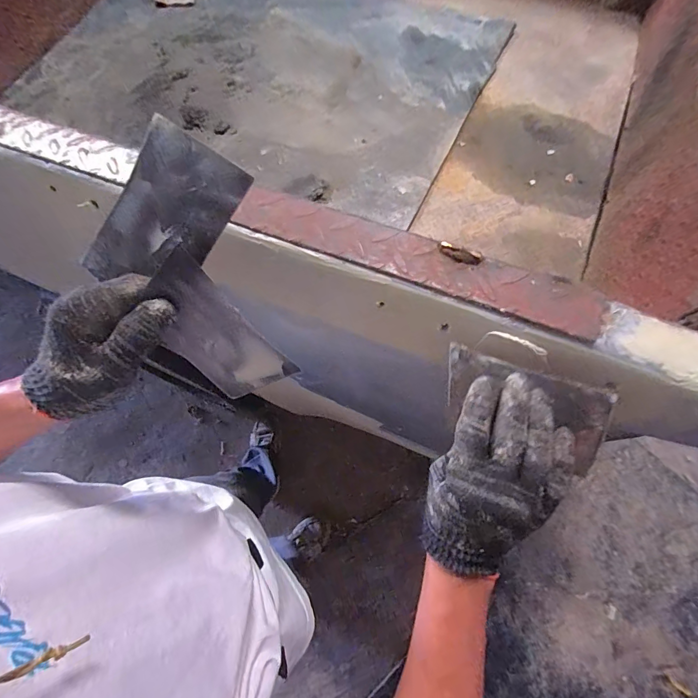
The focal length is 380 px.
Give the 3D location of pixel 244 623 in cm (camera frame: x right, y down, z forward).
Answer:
(-10.0, 26.3, 35.9)

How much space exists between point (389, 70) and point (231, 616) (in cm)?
125.3

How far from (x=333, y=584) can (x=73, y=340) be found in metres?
1.304

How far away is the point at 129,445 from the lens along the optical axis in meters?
1.281

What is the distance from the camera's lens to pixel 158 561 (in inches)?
12.24

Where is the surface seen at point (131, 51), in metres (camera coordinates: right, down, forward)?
(-0.568, -0.777, 0.988)

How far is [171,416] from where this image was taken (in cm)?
132.9

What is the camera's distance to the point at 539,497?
0.281 m

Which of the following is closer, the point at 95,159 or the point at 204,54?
the point at 95,159

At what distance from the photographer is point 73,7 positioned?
2.927 ft

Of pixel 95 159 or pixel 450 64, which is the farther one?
pixel 450 64

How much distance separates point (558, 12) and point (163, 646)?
1.579 m

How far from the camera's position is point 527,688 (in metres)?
1.160

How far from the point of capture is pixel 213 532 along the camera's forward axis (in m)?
0.388

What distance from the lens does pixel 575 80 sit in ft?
3.347

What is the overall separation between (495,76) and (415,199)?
0.422m

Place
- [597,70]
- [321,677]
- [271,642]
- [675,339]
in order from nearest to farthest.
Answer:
[675,339] → [271,642] → [597,70] → [321,677]

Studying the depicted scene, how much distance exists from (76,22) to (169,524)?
123.8cm

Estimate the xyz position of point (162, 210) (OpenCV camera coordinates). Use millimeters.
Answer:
(-127, -94, 257)

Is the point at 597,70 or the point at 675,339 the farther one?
the point at 597,70

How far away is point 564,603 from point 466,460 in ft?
4.429

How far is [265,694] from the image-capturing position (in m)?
0.370

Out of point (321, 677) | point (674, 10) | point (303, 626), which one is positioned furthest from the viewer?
point (321, 677)
